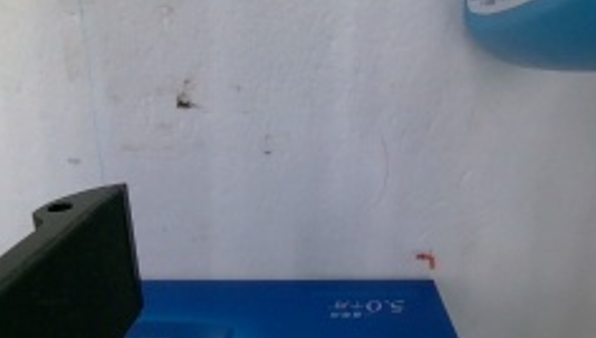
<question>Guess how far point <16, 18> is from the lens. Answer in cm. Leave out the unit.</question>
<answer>24.5</answer>
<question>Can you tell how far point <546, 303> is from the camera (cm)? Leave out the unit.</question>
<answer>26.6</answer>
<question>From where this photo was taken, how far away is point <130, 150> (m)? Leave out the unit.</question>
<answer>0.256</answer>
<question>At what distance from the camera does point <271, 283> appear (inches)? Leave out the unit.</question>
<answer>10.3</answer>
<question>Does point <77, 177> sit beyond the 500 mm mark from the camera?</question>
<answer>Nope</answer>
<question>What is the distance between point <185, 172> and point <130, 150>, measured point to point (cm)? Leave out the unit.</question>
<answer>2.7</answer>
